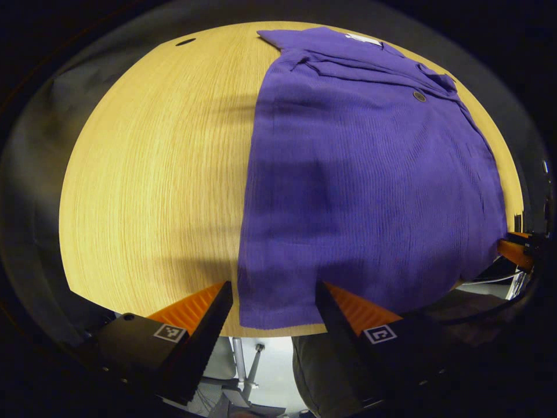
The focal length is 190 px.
- the table at (147, 174) z-depth (m): 0.15
- point (196, 291) depth (m): 0.14
- depth reading for point (187, 279) (m): 0.14
- measured depth of the garment at (368, 174) (m): 0.15
